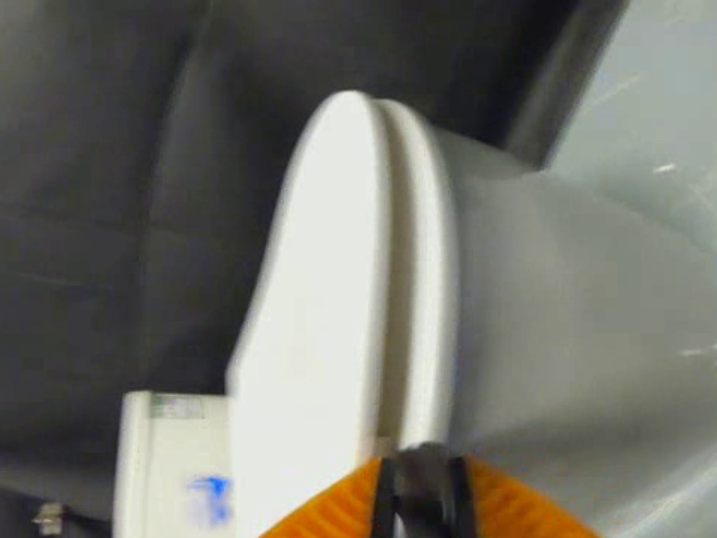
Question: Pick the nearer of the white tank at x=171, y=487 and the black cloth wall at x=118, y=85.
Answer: the white tank

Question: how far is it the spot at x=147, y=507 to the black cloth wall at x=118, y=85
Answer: about 23.5 in

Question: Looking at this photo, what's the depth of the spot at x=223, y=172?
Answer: about 26.5 in

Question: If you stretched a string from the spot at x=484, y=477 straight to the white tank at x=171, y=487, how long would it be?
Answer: about 18.5 in

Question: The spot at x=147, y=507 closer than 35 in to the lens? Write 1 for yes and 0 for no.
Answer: 1

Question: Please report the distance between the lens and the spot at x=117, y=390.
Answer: about 33.5 in

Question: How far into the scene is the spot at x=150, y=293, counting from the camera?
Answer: about 29.8 in

